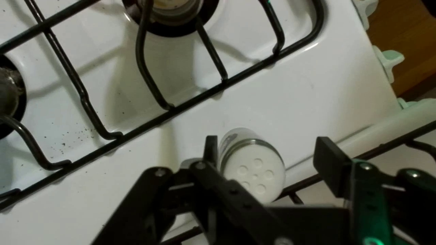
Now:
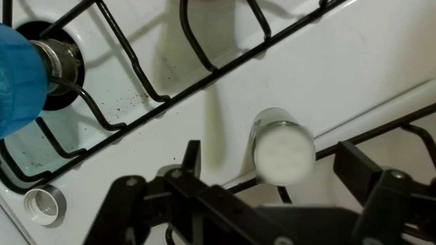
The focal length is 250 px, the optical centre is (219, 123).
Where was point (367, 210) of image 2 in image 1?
on the gripper
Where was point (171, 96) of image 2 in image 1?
[123, 133]
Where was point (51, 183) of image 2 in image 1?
out of view
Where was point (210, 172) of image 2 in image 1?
hidden
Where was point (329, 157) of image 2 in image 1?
[284, 198]
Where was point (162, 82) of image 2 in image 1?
[115, 116]
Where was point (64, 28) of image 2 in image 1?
[6, 54]
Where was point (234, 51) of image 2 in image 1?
[193, 89]
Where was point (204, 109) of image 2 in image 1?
[159, 147]
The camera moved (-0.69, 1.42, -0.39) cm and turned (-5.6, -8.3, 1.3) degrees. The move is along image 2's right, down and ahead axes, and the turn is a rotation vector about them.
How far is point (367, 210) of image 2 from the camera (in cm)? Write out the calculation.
In image 1: it moves with the camera, so can't triangulate
Depth by eye ≈ 8.5 cm
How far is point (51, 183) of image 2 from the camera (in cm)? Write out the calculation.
In image 1: out of view, so can't triangulate
Depth by eye ≈ 29.1 cm
